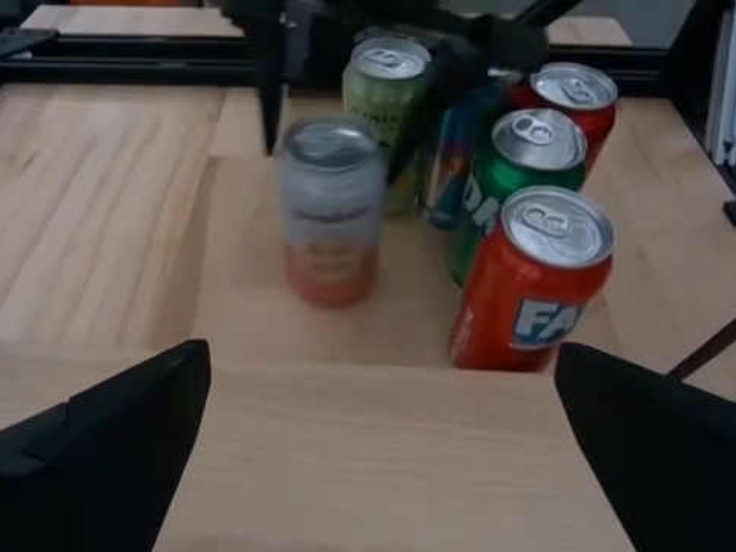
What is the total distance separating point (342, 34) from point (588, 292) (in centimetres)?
37.8

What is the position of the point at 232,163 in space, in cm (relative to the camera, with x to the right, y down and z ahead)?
(-12.4, -10.3, 44.8)

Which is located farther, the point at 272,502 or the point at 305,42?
the point at 305,42

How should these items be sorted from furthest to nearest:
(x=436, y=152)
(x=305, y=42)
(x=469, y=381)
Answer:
1. (x=305, y=42)
2. (x=436, y=152)
3. (x=469, y=381)

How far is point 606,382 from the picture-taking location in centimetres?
9.3

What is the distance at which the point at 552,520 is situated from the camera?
0.23 m

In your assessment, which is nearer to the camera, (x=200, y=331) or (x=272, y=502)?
(x=272, y=502)

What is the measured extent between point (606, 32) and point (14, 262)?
0.69 meters

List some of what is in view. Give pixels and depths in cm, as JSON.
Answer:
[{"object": "shelf", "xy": [387, 445], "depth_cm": 25.3}, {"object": "silver-and-orange can", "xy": [331, 215], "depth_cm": 28.8}]

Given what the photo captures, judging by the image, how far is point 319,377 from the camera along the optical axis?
275mm

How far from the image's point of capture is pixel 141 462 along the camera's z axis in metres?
0.07

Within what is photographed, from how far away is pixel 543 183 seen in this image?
277 millimetres

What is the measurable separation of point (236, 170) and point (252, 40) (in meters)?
0.20

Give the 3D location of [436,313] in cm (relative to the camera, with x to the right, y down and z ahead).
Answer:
(4.8, 2.7, 35.5)

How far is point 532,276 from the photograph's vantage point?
0.791 feet

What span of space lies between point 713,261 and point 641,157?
0.13 meters

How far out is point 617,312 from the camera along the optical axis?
0.36m

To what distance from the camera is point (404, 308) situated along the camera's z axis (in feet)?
1.17
